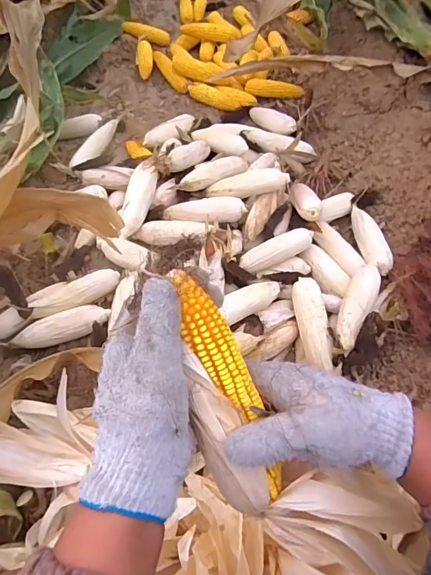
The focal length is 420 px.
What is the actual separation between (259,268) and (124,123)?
2.283 feet

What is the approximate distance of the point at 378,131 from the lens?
3.817 ft

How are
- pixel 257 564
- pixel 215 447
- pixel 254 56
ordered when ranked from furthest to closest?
pixel 254 56 → pixel 257 564 → pixel 215 447

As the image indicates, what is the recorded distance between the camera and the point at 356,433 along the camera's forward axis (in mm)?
292

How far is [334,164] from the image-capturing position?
3.792ft

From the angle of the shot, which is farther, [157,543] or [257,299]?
[257,299]

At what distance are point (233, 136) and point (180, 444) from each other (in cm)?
103.2

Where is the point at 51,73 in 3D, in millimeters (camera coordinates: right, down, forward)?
(-467, -607, 1188)

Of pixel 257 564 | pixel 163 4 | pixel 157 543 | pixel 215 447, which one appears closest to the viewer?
pixel 157 543

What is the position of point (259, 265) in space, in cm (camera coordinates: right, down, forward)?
(9.5, -4.8, 90.4)

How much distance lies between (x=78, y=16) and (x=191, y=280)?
5.111ft

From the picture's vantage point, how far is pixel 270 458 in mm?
283

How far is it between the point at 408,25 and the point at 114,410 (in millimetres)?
1382

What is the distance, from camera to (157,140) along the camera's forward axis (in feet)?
3.788

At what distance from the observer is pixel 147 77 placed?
1.384m

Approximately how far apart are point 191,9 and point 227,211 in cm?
112.4

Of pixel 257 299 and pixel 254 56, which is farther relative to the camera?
pixel 254 56

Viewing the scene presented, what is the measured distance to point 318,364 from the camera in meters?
0.818

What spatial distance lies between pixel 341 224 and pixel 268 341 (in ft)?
1.280

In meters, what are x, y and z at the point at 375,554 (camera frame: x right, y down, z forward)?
(0.133, 0.222, 0.349)

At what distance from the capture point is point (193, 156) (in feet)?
3.526

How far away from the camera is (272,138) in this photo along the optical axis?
118.1cm

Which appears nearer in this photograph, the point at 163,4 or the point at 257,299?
the point at 257,299
